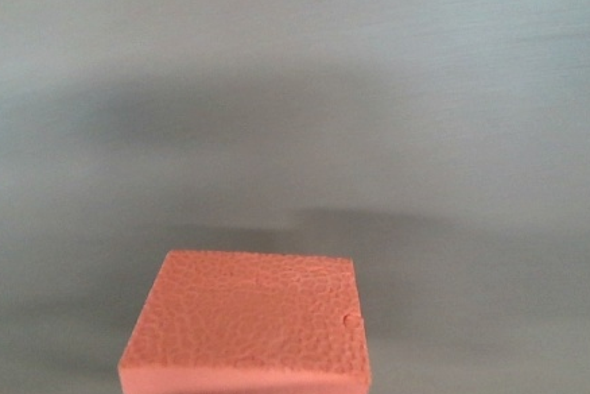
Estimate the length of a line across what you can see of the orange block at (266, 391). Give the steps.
True span ~ 5.8 cm
Edge pixels: (123, 391), (367, 391)
Span in the image = 367 - 123 = 244 px
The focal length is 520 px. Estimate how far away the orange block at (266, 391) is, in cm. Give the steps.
Distance = focal length * true span / span in the image = 520 * 5.8 / 244 = 12.4 cm
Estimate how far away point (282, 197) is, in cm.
22.2
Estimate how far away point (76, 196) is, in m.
0.23
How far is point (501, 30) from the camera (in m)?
0.20
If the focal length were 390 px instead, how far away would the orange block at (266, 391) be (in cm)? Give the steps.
Distance = focal length * true span / span in the image = 390 * 5.8 / 244 = 9.3 cm
